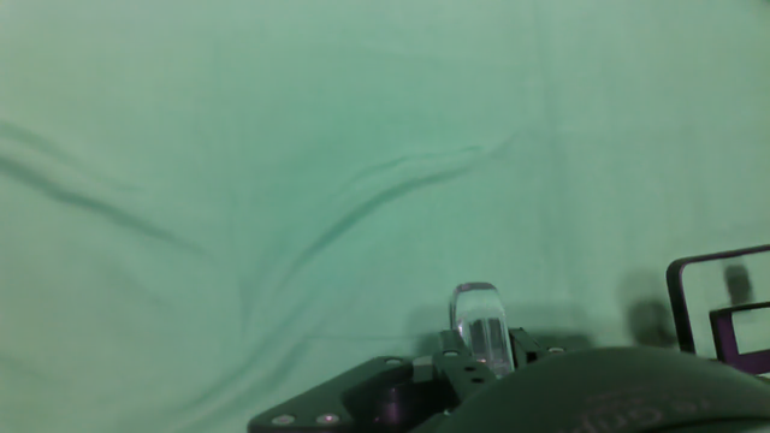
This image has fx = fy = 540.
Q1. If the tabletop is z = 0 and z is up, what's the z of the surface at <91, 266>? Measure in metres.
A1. About 0.00 metres.

